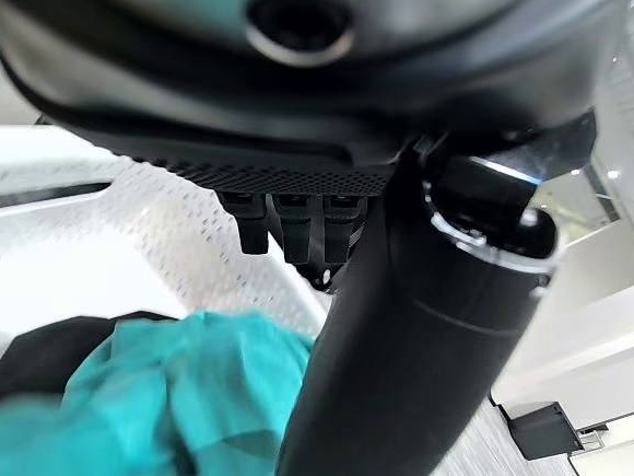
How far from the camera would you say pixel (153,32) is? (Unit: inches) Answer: From the viewpoint of this photo, pixel (153,32) is 2.1 inches away.
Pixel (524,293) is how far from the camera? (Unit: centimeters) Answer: The camera sees pixel (524,293) at a depth of 6.1 centimeters.
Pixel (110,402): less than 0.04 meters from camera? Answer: no
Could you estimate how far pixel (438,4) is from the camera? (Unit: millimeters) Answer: Pixel (438,4) lies at roughly 50 millimeters from the camera.
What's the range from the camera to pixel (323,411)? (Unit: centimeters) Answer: The estimated depth of pixel (323,411) from the camera is 8.3 centimeters.
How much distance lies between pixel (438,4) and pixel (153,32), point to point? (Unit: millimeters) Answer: In the real scene, pixel (438,4) and pixel (153,32) are separated by 43 millimeters, point to point.
